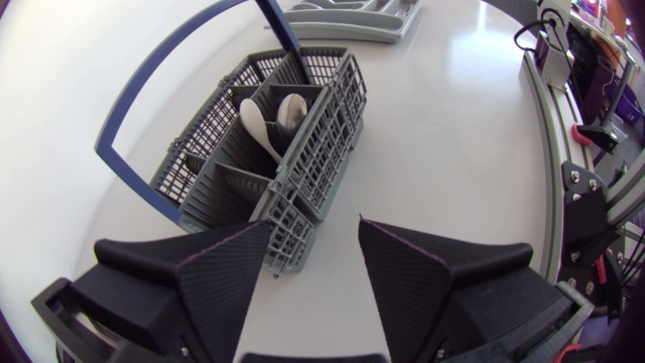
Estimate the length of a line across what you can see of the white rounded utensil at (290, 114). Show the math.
Physical size ≈ 3.4 cm
Endpoints: (281, 133), (300, 96)
Apparent size = sqrt((300 - 281)^2 + (133 - 96)^2) = 42 px
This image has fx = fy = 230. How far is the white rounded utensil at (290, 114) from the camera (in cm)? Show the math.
Depth = focal length * physical size / apparent size = 230 * 3.4 / 42 = 18.6 cm
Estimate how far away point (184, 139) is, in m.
0.229
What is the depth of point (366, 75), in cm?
36.3
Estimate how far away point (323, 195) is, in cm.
22.0
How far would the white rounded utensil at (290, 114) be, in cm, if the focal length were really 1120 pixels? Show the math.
Depth = focal length * physical size / apparent size = 1120 * 3.4 / 42 = 90.7 cm
